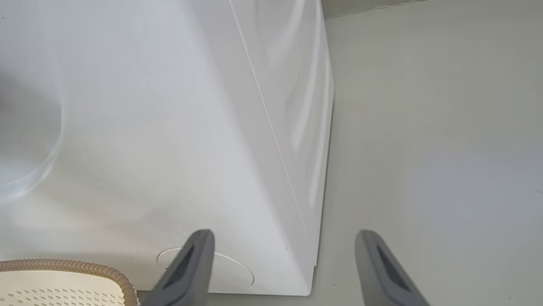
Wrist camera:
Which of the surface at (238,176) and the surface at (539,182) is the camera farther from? The surface at (539,182) lies farther out.
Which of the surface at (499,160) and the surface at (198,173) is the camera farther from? The surface at (499,160) lies farther out.
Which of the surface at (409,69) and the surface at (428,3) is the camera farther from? The surface at (428,3) lies farther out.
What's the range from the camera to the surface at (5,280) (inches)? Approximately 16 inches.
